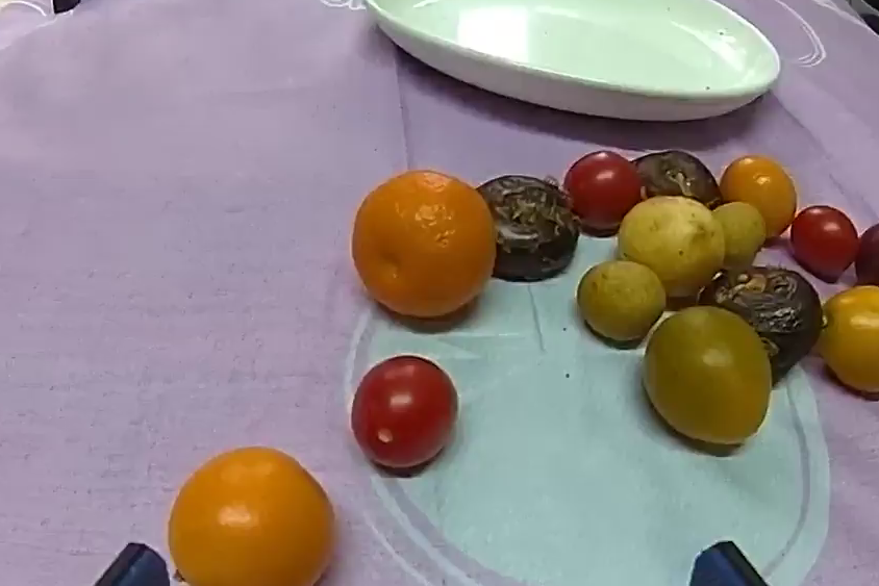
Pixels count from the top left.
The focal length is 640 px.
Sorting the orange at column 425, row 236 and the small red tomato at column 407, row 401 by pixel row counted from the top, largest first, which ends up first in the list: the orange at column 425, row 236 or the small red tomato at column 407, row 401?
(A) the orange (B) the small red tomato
(B)

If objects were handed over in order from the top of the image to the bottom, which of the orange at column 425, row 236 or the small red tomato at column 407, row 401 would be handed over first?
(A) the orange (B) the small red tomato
(A)

